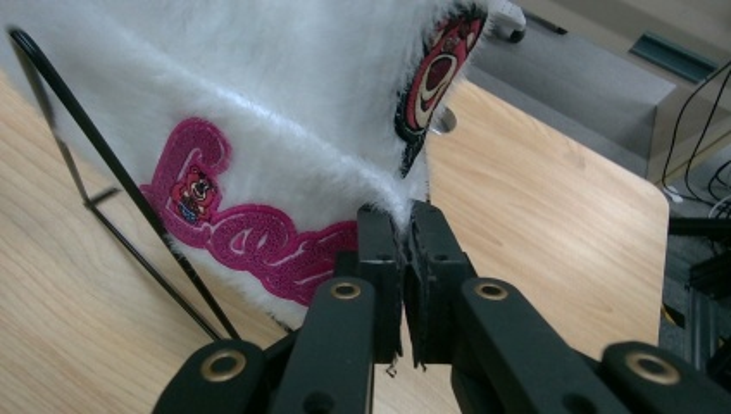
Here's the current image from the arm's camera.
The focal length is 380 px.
Looking from the camera, how much further away is the table at pixel 537,192 than the beanie at pixel 261,112, in centimeters? Answer in JSON.
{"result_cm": 25.5}
Looking from the camera, how much further away is the point at 112,144 than the point at 318,237, in centimeters? Answer in JSON.
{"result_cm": 2.7}
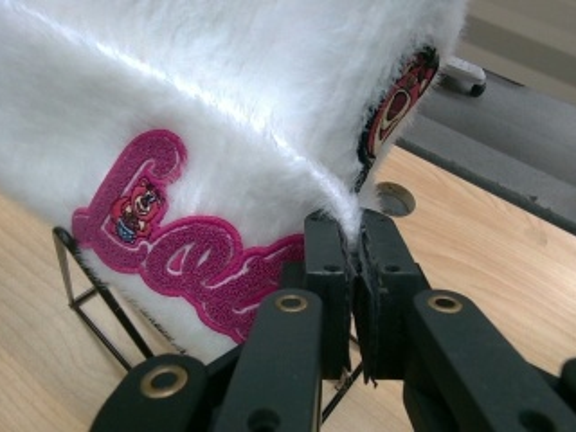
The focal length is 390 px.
Looking from the camera, how much further away is the point at 438,128 than the pink lettering at pixel 166,243, in centimeters? Answer in JSON.
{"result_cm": 140.7}
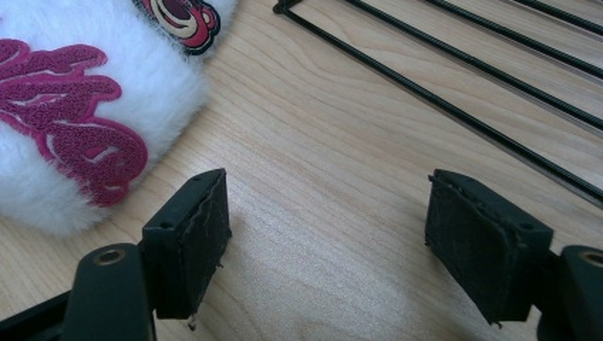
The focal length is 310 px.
Looking from the camera, how much further away is the point at 489,148 than the point at 393,287, in centimeters? Answer in JSON.
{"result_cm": 2.5}
